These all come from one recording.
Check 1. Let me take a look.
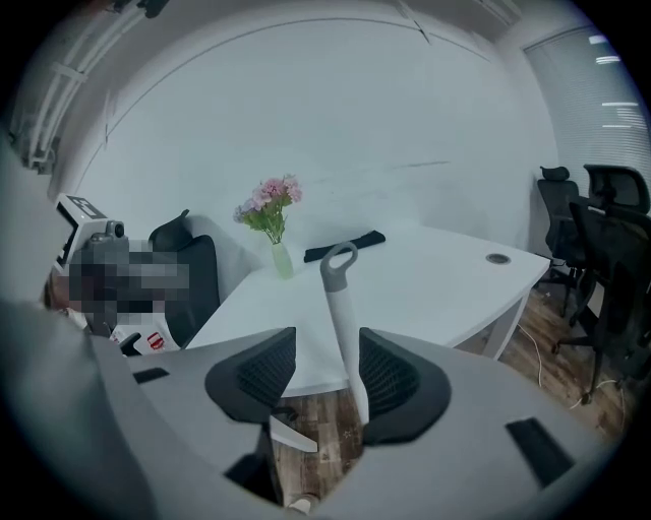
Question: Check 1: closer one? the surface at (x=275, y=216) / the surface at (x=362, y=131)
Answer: The surface at (x=275, y=216)

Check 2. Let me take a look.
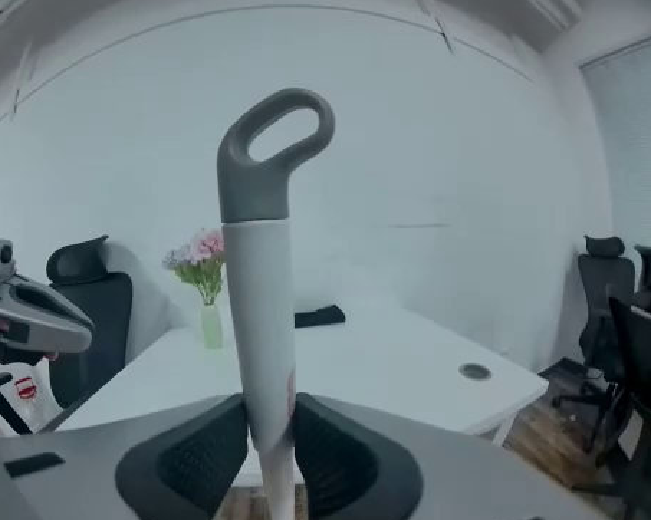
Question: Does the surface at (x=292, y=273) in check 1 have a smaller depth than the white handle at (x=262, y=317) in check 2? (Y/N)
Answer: N

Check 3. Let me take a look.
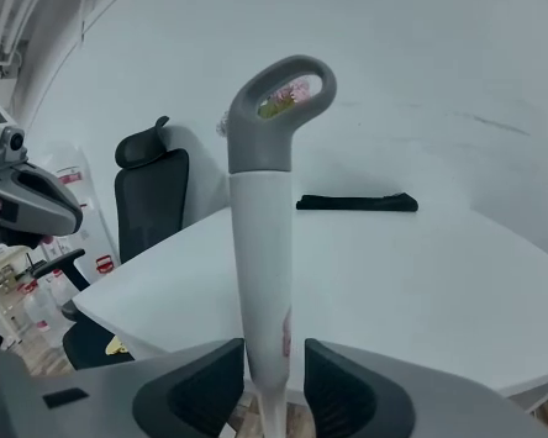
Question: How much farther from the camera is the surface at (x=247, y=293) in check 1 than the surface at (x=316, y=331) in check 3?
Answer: 32.0 cm

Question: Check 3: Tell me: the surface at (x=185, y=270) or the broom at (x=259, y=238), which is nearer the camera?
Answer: The broom at (x=259, y=238)

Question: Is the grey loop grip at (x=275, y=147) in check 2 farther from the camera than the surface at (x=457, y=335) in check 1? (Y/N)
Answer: Y

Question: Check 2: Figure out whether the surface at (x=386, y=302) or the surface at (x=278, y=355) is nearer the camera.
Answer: The surface at (x=278, y=355)

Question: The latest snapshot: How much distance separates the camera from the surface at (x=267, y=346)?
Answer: Roughly 7.7 cm

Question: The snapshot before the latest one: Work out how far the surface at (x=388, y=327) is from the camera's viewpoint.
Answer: Roughly 62.5 cm

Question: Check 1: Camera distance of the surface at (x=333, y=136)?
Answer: Roughly 55.2 cm

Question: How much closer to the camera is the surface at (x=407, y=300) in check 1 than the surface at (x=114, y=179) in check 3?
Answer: 54.2 cm

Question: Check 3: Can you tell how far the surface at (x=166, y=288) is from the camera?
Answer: Roughly 22.6 cm

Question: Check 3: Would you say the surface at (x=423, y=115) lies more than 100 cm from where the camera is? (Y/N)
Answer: N

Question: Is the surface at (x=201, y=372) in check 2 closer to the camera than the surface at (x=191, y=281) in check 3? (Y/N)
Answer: N

